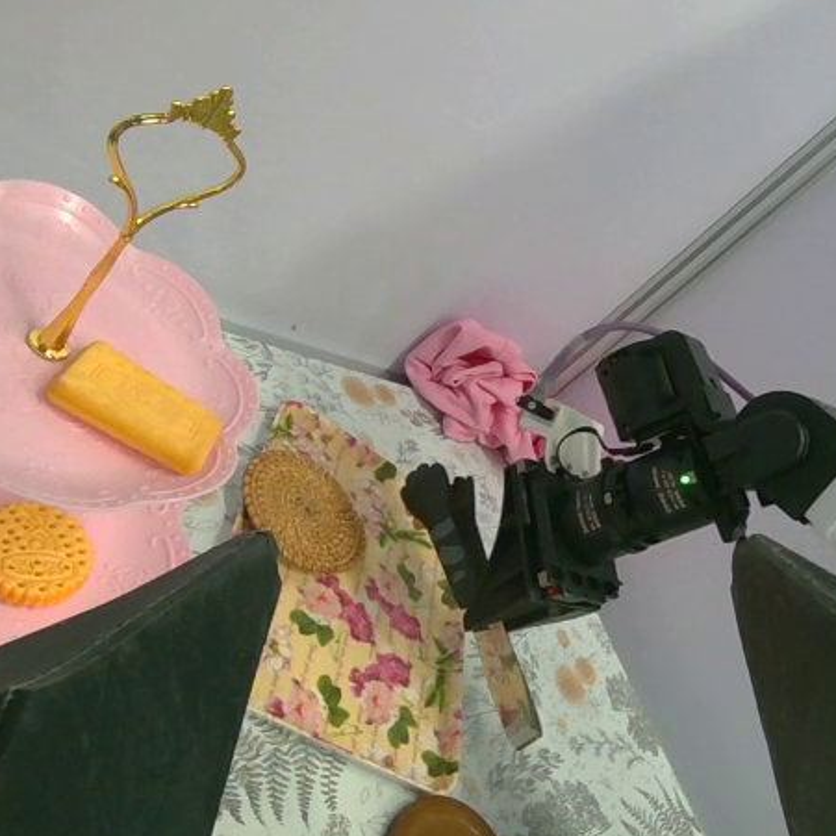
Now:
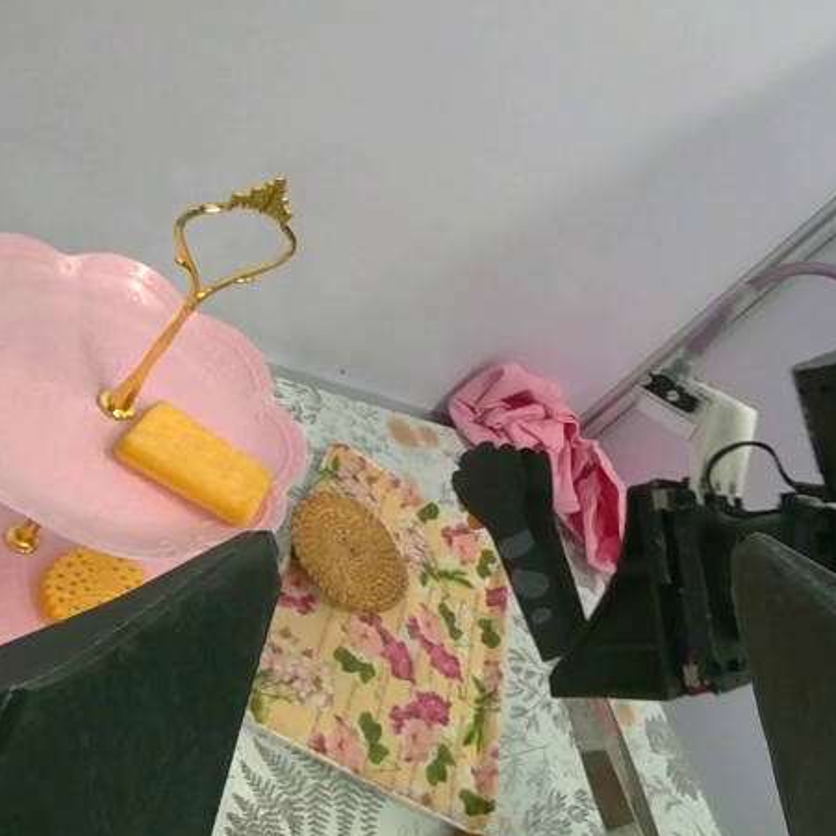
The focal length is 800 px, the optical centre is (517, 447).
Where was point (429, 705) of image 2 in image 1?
[389, 667]
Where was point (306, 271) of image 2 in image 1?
[255, 217]
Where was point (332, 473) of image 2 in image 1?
[285, 431]
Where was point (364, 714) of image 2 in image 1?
[322, 677]
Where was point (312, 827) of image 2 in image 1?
[271, 793]
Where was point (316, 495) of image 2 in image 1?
[268, 454]
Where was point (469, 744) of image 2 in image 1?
[431, 705]
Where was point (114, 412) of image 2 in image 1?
[45, 352]
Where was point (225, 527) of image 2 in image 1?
[171, 476]
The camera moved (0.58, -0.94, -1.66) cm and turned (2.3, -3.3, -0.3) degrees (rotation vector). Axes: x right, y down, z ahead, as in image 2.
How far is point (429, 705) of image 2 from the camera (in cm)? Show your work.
Same point in image 1: (389, 667)
Lens distortion: small
Without the rotation = (389, 667) rotated by (-2.3, 3.3, 0.3) degrees = (433, 700)
Disparity in y = 700 - 705 = -5 px, too small to triangulate
Depth ≈ 61.4 cm
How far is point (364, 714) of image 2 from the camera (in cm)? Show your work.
Same point in image 1: (322, 677)
Lens distortion: small
Without the rotation = (322, 677) rotated by (-2.3, 3.3, 0.3) degrees = (367, 708)
Disparity in y = 708 - 714 = -6 px, too small to triangulate
Depth ≈ 56.7 cm
